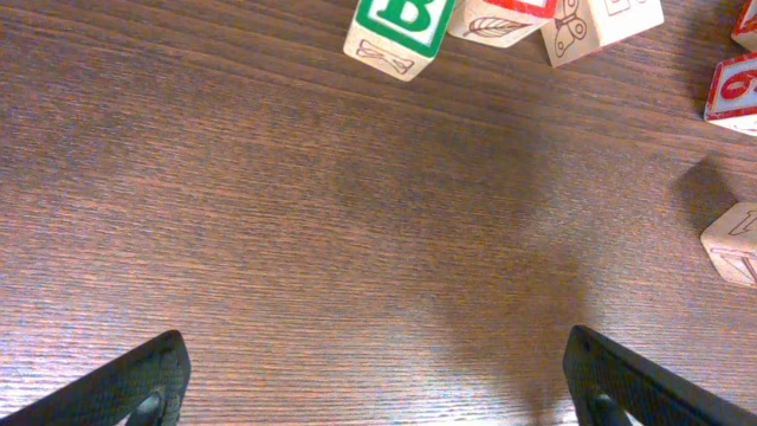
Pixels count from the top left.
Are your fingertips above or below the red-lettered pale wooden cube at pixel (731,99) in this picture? below
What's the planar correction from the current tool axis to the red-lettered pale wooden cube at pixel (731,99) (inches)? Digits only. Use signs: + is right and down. 6.4, -1.7
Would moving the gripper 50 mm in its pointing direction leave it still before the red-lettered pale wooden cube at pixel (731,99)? yep
